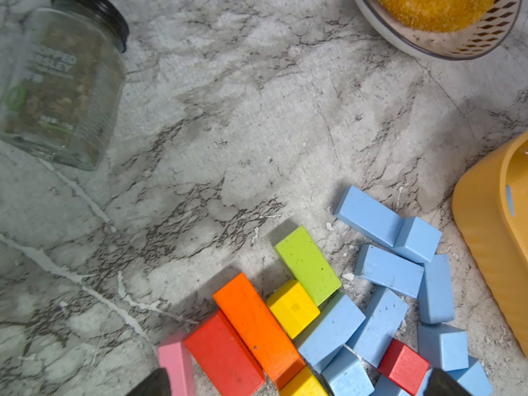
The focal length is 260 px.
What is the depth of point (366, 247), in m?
0.231
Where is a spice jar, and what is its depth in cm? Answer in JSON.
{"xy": [57, 114], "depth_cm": 15.6}
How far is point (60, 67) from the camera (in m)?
0.157
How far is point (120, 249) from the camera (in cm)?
19.4
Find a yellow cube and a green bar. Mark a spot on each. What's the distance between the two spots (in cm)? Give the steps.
Yellow cube: at (294, 309), depth ≈ 19.3 cm
Green bar: at (299, 251), depth ≈ 21.2 cm
Gap across the image ≈ 3.9 cm
Depth gap = 21.2 - 19.3 = 1.9 cm
Total distance = sqrt(gap across the image^2 + depth gap^2) = sqrt(3.9^2 + 1.9^2) = 4.3 cm
